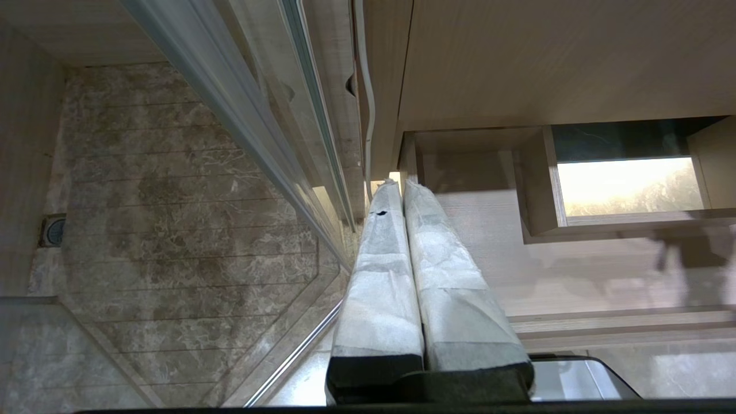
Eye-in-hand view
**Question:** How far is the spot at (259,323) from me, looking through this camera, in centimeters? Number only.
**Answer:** 92.9

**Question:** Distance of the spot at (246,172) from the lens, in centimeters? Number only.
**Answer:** 102.2

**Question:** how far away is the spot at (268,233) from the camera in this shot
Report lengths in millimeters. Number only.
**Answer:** 984

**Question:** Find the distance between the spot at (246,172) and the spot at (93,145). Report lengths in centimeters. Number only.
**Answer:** 44.1

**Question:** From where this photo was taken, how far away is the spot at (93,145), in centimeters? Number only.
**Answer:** 104.2

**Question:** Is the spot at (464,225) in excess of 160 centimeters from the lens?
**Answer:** nope

